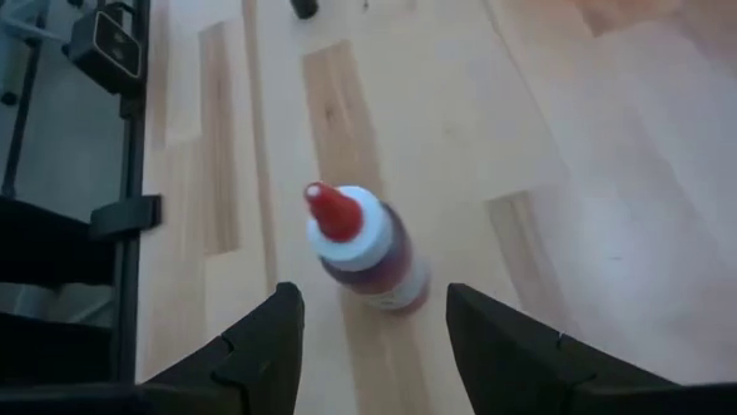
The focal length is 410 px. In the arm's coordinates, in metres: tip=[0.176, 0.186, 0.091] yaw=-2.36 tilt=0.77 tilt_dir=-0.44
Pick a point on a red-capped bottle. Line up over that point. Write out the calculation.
Red-capped bottle: at (364, 248)
Going straight down, the gripper lands at: (425, 334)
Error right in the picture ~ -0.009 m
Error up in the picture ~ 0.021 m
Picture right, in the arm's axes = (cos(yaw), sin(yaw)) = (cos(-2.36), sin(-2.36)) = (-0.710, -0.704)
Picture up, in the arm's axes = (-sin(yaw), cos(yaw)) = (0.704, -0.710)
Move = error right * picture right + error up * picture up = -0.009 * (-0.710, -0.704) + 0.021 * (0.704, -0.710) = (0.021, -0.009) m
New position = tip + move = (0.176, 0.186) + (0.021, -0.009) = (0.197, 0.177) m
Distance to move = sqrt(0.021**2 + (-0.009)**2) = 0.023 m
Lined up before the move (within 0.02 m)? 0.023 >= 0.02, so no
